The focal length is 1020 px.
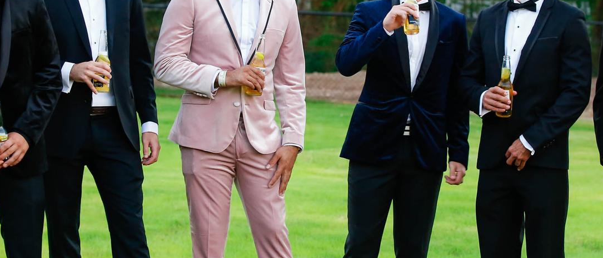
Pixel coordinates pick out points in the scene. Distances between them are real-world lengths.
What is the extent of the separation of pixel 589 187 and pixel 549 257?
6410mm

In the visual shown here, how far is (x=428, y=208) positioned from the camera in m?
5.24

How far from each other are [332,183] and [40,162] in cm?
647

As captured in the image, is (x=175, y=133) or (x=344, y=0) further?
(x=344, y=0)

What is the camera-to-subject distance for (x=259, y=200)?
4.99 meters

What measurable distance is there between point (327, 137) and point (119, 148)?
382 inches

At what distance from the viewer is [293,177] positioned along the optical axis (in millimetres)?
11297

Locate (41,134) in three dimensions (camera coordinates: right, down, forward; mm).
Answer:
(-1186, 26, 4628)

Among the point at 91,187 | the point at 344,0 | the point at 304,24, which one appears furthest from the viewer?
the point at 344,0

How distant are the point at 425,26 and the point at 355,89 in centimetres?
1573

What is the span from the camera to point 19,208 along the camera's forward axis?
4663 mm

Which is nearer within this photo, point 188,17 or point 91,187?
point 188,17

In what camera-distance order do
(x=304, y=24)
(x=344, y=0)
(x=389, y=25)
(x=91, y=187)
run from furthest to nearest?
(x=344, y=0) > (x=304, y=24) > (x=91, y=187) > (x=389, y=25)

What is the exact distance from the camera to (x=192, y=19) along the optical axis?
4974 millimetres

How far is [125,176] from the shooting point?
16.4ft

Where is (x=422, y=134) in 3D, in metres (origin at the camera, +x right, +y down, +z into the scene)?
(0.60, 0.03, 5.14)

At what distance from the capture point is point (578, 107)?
16.3ft

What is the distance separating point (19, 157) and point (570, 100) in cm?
260

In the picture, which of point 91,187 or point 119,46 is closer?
point 119,46

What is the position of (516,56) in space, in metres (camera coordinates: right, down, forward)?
(1.06, -0.36, 5.08)

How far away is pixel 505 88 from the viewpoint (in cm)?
495

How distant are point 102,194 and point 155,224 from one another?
140 inches

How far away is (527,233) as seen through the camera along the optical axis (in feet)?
16.6
